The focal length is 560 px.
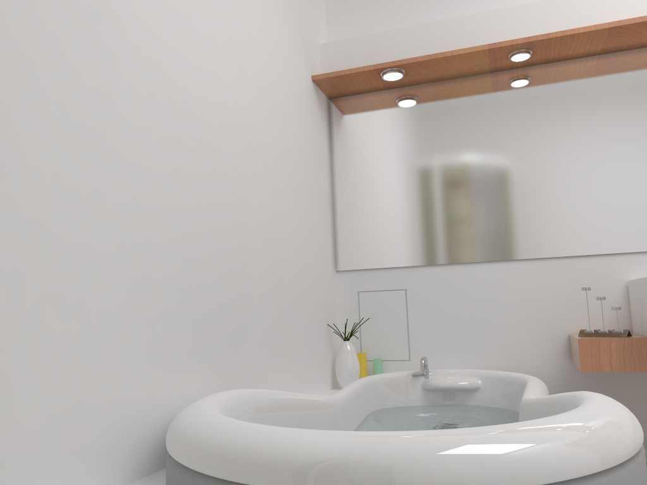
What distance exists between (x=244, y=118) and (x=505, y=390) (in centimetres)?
148

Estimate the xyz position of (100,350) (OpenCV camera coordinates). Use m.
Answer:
(-0.46, 0.22, 1.16)

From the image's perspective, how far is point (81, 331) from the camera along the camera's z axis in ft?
3.66

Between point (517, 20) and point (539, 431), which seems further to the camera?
point (517, 20)

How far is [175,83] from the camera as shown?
1512 mm

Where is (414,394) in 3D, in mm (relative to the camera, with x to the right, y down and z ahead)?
(393, 659, 2429)

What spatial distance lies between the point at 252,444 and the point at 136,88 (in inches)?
35.1

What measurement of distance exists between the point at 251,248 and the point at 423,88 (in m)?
1.36

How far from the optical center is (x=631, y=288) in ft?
7.47

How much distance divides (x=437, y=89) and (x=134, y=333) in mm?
1974

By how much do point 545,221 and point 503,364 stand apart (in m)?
0.66

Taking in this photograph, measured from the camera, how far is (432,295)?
2.62 meters

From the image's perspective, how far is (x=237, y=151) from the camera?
1840mm

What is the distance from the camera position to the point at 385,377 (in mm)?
2394

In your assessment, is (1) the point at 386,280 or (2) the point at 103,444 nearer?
(2) the point at 103,444

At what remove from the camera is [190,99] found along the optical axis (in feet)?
5.19

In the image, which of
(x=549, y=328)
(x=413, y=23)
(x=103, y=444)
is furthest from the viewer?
(x=413, y=23)

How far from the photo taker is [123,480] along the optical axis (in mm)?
1200

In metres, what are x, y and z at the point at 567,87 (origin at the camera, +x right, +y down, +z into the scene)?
(1.10, -0.70, 2.51)

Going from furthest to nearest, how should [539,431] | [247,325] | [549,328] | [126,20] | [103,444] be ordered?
[549,328] → [247,325] → [126,20] → [103,444] → [539,431]

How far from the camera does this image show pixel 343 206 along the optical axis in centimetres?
280

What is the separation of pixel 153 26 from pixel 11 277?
0.78 metres

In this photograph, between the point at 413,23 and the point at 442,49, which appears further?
the point at 413,23
